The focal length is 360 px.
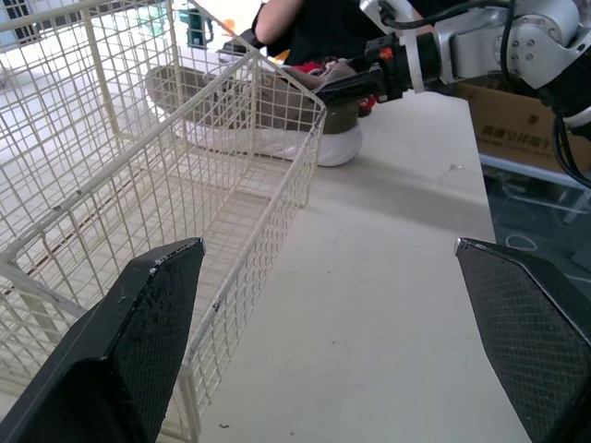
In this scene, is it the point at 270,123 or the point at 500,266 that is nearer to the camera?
the point at 500,266

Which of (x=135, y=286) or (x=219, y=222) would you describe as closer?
(x=135, y=286)

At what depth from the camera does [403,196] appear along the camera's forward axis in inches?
16.14

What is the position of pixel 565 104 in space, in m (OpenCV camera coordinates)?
(0.248, -0.105, 0.333)

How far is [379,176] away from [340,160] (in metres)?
0.050

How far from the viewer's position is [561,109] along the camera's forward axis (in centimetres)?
33.8

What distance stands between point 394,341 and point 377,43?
284mm

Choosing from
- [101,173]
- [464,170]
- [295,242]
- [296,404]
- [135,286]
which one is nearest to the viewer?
[135,286]

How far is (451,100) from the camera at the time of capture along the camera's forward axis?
2.120 ft

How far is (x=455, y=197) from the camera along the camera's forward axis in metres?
0.422

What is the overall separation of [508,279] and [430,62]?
1.098 ft

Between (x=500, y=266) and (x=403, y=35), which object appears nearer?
(x=500, y=266)

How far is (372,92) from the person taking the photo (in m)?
0.378

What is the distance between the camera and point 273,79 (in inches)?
13.67

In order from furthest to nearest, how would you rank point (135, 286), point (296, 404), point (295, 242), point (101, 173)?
point (295, 242)
point (296, 404)
point (101, 173)
point (135, 286)

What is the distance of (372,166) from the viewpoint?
44.7 cm

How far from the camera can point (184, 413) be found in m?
0.163

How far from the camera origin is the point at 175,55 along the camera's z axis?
321mm

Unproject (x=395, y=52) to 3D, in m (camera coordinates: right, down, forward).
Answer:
(0.098, -0.164, 0.358)

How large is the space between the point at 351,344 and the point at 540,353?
20.6 centimetres

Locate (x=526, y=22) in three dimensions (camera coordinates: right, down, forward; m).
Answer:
(0.197, -0.168, 0.309)

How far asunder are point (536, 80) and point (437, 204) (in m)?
0.147

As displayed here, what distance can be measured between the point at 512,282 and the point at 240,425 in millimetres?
191
